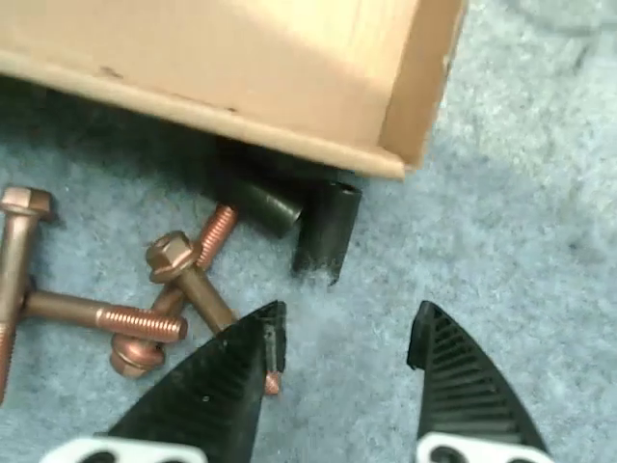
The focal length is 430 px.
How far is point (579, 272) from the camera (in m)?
0.169
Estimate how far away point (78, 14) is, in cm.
14.4
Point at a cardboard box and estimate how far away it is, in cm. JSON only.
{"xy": [335, 82], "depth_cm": 15.1}
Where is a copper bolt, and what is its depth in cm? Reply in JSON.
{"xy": [87, 313], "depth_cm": 15.2}
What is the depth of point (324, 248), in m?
0.151
